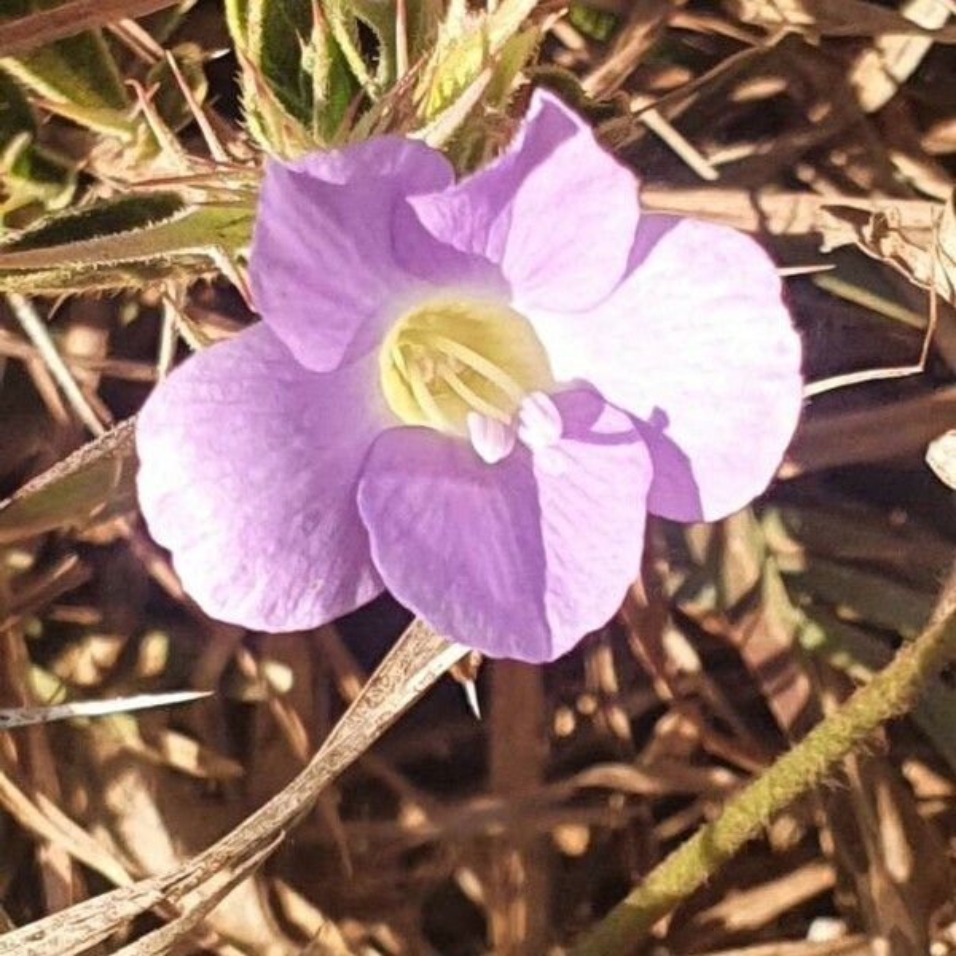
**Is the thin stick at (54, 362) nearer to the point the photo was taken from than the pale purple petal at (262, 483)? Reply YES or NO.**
NO

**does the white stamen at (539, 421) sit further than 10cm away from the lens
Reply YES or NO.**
YES

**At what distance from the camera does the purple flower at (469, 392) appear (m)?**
0.171m

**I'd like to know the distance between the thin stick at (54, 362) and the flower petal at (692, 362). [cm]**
5.8cm

